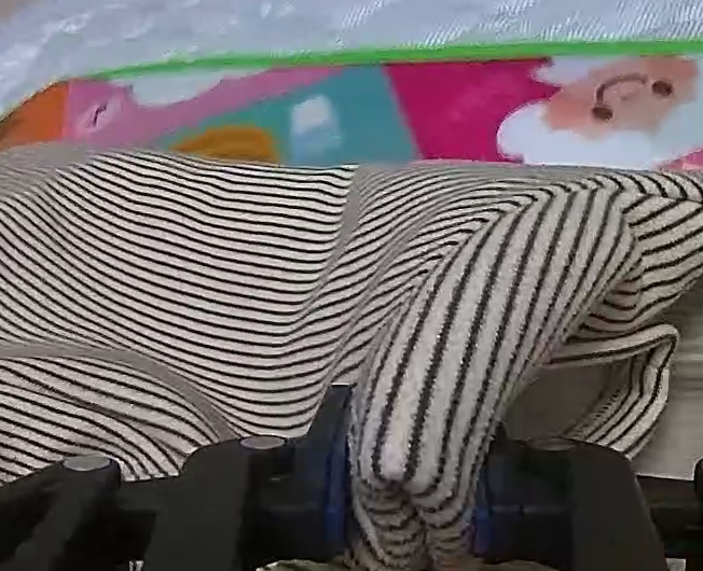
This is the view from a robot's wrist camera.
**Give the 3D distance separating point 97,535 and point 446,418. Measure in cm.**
approximately 5.0 cm

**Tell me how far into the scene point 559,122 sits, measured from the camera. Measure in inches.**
approximately 13.1 in

